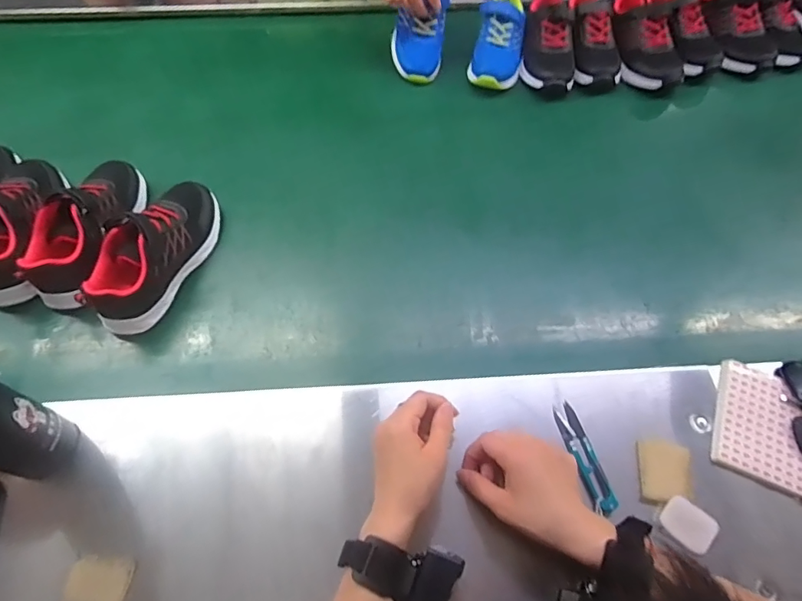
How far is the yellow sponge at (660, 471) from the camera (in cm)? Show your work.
Edges: (662, 439), (662, 504)
Real size parallel to the image plane ≈ 6.5 cm
Size in pixels = 504 − 439 = 65 px
Focal length ≈ 470 px
Distance from the camera = focal length × real size ÷ size in pixels = 470 × 6.5 ÷ 65 = 47.0 cm
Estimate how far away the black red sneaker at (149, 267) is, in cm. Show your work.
Edges: (207, 187), (103, 326)
Real size parallel to the image plane ≈ 21.4 cm
Size in pixels = √((207 − 103)² + (326 − 187)²) = 174 px
Distance from the camera = focal length × real size ÷ size in pixels = 470 × 21.4 ÷ 174 = 57.8 cm
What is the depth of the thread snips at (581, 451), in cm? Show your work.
Edges: (556, 405), (608, 516)
Real size parallel to the image plane ≈ 12.4 cm
Size in pixels = √((608 − 556)² + (516 − 405)²) = 123 px
Distance from the camera = focal length × real size ÷ size in pixels = 470 × 12.4 ÷ 123 = 47.4 cm
